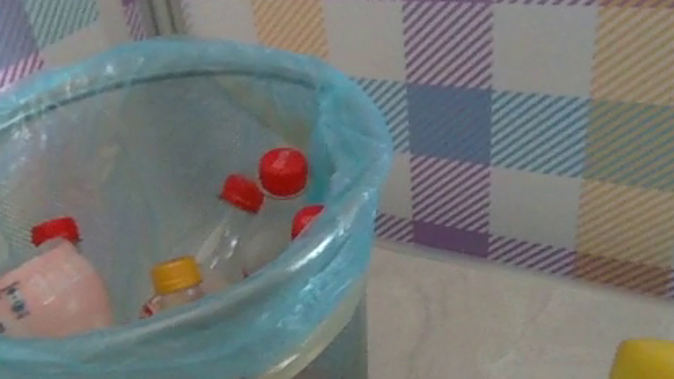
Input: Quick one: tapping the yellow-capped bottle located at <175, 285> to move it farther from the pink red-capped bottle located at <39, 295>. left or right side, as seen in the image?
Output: left
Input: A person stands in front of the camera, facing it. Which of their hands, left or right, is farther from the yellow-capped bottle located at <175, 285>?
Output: left
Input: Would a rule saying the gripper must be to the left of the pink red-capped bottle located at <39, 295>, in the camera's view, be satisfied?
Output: no
